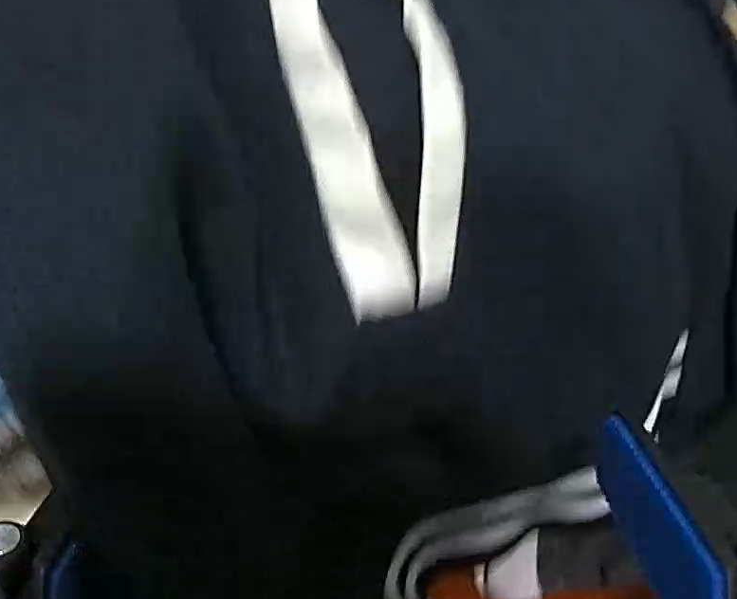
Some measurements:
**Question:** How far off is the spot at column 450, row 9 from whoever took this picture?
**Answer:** roughly 12.3 cm

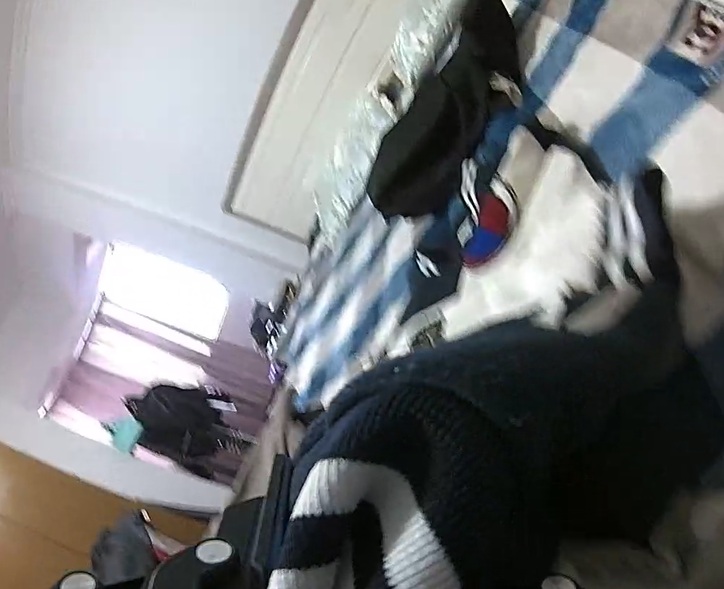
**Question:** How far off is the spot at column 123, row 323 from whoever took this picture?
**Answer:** roughly 399.0 cm

